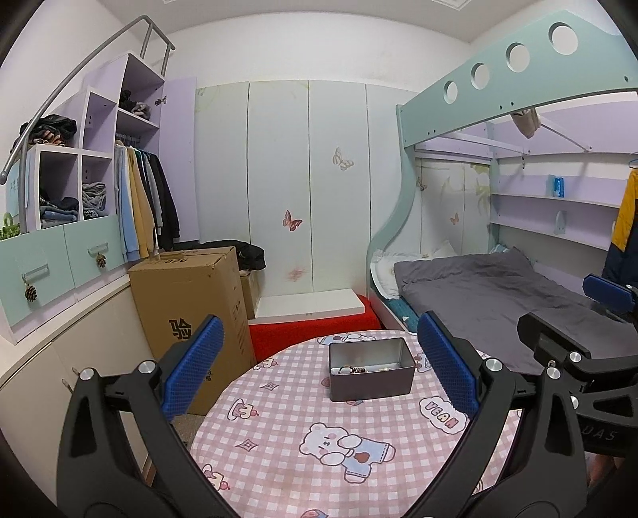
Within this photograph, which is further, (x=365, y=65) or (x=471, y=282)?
(x=365, y=65)

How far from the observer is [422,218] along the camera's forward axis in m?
1.651

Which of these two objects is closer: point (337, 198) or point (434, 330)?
point (434, 330)

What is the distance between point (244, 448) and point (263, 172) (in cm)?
144.4

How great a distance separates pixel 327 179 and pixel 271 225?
45.9 cm

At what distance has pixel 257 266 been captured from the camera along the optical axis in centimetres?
136.7

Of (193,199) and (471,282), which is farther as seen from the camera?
(193,199)

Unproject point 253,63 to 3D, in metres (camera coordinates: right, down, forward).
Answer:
(-0.455, -1.240, 1.300)

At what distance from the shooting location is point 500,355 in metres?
0.634

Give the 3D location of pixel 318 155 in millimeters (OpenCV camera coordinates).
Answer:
(-11, -570, 1489)

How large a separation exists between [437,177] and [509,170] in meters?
0.692

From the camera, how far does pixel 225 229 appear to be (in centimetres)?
149.5

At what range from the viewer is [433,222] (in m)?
1.666

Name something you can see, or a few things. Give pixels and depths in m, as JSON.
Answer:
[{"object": "pink checked cloth", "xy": [286, 446], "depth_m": 0.263}, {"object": "tall cardboard box", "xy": [191, 314], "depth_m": 0.852}, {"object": "grey metal tin", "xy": [371, 374], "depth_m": 0.343}, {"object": "white board", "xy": [311, 305], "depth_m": 1.454}]

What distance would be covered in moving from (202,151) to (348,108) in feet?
3.265

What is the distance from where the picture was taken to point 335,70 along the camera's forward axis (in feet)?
4.540

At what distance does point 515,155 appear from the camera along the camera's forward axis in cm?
137.0

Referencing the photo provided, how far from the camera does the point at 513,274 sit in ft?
4.015
